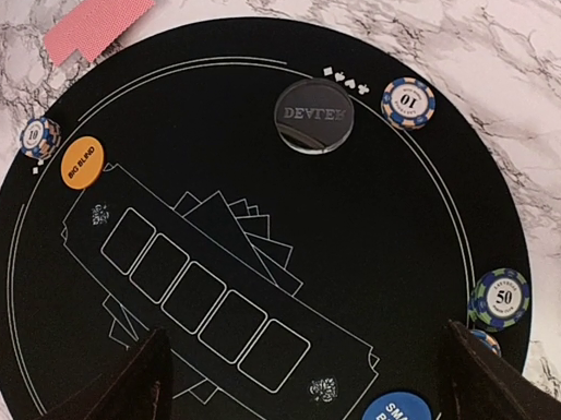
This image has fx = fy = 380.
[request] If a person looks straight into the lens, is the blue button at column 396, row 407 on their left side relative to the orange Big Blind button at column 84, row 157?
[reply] Yes
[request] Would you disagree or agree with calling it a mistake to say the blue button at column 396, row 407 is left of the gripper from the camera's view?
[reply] Agree
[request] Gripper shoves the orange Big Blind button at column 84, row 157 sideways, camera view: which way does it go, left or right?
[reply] Left
